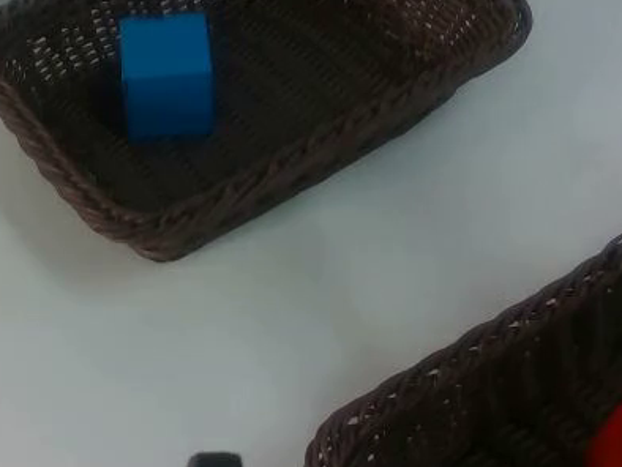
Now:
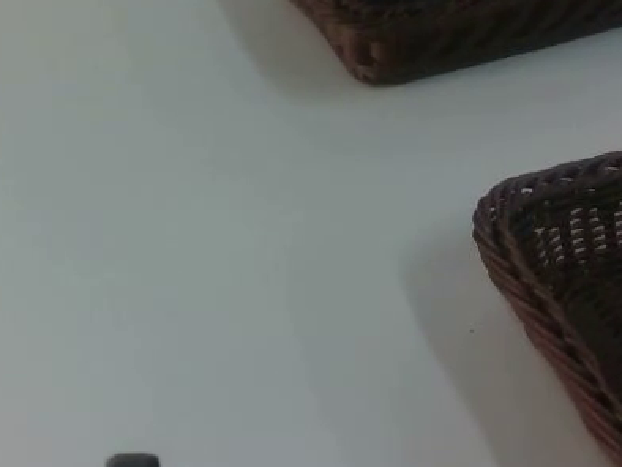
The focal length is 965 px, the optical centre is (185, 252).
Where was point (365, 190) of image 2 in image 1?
[179, 403]
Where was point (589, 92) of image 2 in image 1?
[382, 224]
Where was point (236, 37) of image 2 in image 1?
[0, 221]
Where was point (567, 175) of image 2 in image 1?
[391, 392]
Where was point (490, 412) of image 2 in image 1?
out of view
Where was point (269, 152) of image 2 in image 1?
[66, 375]
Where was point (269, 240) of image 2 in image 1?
out of view
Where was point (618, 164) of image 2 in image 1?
[437, 367]
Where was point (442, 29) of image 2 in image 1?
[225, 216]
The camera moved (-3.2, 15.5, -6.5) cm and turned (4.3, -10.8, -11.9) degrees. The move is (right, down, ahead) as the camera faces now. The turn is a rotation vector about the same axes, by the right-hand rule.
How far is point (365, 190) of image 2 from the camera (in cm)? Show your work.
Match in image 1: (179, 403)
Lens distortion: small
Without the rotation = (179, 403) rotated by (-4.3, 10.8, 11.9) degrees = (323, 495)
Parallax in y = 495 - 190 = 305 px
Pixels from centre = 495 - 252 = 243 px
Depth = (focal length * move down - pixels from centre * move ahead) / parallax = (965 * 15.5 - 243 * (-6.5)) / 305 = (14957.5 - (-1579.5)) / 305 = 16537 / 305 = 54.2 cm
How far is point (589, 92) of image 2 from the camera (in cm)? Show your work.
Match in image 1: (382, 224)
Lens distortion: small
Without the rotation = (382, 224) rotated by (-4.3, 10.8, 11.9) degrees = (575, 360)
Parallax in y = 360 - 92 = 268 px
Pixels from centre = 360 - 252 = 108 px
Depth = (focal length * move down - pixels from centre * move ahead) / parallax = (965 * 15.5 - 108 * (-6.5)) / 268 = (14957.5 - (-702)) / 268 = 15659.5 / 268 = 58.4 cm
